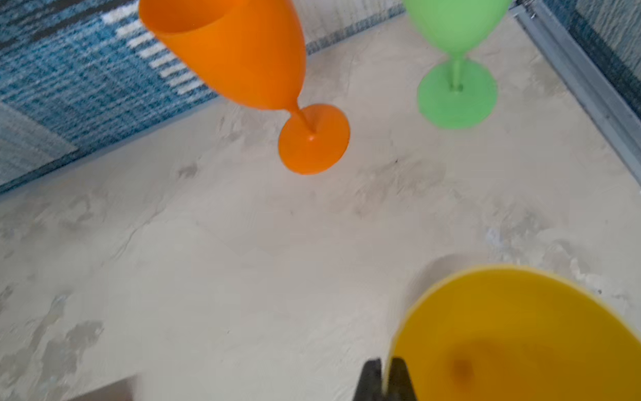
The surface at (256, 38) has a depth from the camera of 0.207 m.
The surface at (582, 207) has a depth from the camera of 0.241 m.
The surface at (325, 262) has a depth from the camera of 0.303 m.
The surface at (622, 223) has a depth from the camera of 0.227 m.
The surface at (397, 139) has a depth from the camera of 0.320 m.
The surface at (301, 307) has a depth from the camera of 0.297 m.
